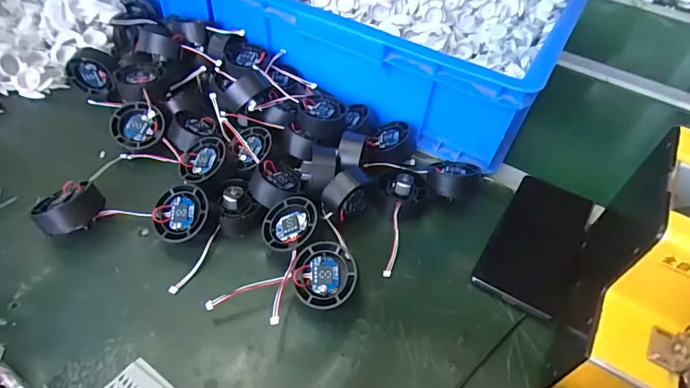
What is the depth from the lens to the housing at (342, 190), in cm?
39.7
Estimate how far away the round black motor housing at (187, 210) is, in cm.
37.3
